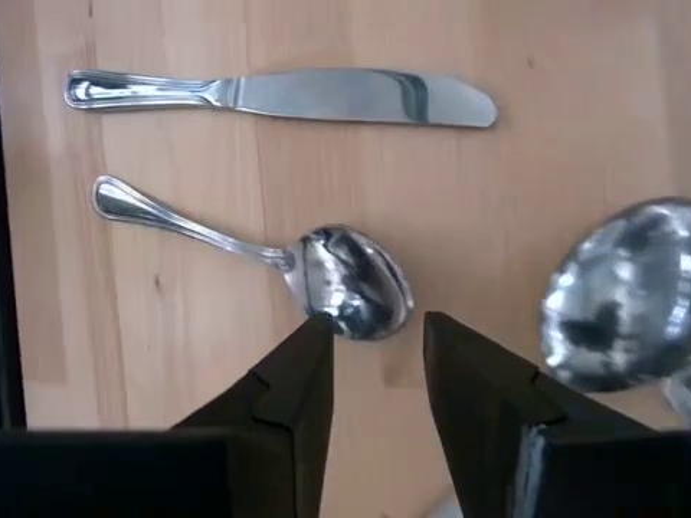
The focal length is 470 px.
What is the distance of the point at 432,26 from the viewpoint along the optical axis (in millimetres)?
157

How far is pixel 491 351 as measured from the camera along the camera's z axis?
0.08m

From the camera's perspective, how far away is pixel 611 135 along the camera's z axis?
0.447 feet

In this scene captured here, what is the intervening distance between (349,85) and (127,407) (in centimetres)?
18.6

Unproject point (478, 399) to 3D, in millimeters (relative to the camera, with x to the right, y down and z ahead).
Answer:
(22, 23, 77)

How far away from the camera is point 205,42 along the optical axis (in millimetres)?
200

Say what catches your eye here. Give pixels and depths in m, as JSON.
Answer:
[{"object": "small shiny spoon", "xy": [346, 281], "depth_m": 0.156}]

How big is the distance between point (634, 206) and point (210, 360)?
169mm

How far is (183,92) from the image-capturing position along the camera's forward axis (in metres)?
0.20

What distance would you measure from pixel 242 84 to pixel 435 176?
0.293ft

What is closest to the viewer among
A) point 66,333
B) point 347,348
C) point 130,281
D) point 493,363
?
point 493,363

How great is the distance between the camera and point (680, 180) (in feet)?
0.42

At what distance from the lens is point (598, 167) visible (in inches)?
5.43

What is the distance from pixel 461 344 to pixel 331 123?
4.51 inches

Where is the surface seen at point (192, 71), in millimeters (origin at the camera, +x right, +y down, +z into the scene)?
(-67, -82, 203)

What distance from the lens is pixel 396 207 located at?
165mm

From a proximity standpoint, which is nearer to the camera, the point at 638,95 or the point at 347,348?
the point at 638,95

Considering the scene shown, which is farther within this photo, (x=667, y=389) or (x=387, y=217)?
(x=387, y=217)
